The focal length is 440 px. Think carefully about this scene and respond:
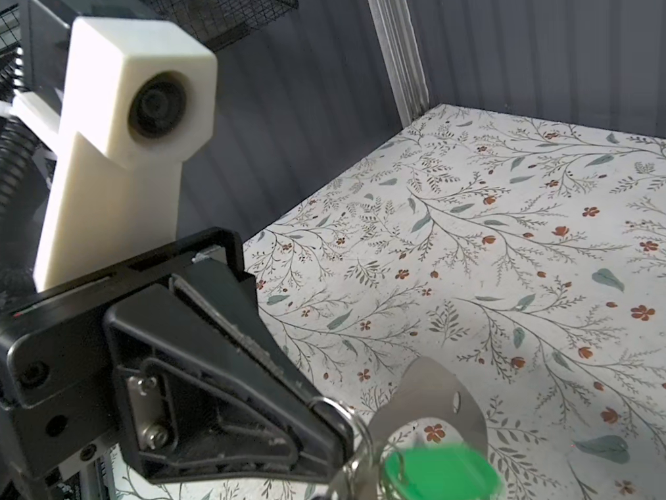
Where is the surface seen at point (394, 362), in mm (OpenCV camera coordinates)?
(60, 104, 432)

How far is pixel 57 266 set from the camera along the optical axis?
0.141 metres

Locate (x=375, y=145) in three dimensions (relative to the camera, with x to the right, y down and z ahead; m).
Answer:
(0.085, -0.193, 0.894)

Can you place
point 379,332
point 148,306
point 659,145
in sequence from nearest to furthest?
point 148,306
point 379,332
point 659,145

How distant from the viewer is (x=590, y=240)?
1.480 feet

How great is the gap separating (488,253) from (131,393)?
0.428 m

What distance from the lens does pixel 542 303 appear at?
0.416 meters

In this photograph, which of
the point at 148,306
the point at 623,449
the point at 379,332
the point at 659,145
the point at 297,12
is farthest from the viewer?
the point at 297,12

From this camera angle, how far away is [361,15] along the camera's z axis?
2.617 ft

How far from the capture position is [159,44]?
11.7 centimetres

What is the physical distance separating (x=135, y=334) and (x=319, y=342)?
0.371 meters

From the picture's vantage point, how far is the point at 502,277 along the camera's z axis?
18.11 inches

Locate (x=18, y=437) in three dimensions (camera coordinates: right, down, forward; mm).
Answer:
(-92, 52, 128)

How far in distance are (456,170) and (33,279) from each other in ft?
1.892

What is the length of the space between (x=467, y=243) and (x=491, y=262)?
0.147ft

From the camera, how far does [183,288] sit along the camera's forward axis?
5.85 inches

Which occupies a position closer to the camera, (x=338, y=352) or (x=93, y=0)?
(x=93, y=0)

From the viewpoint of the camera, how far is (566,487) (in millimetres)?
296

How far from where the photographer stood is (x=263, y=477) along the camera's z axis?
0.136 metres

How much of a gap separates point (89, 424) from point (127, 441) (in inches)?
0.55

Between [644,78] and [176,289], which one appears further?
[644,78]

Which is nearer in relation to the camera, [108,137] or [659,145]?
[108,137]

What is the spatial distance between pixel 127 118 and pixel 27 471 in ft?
0.346
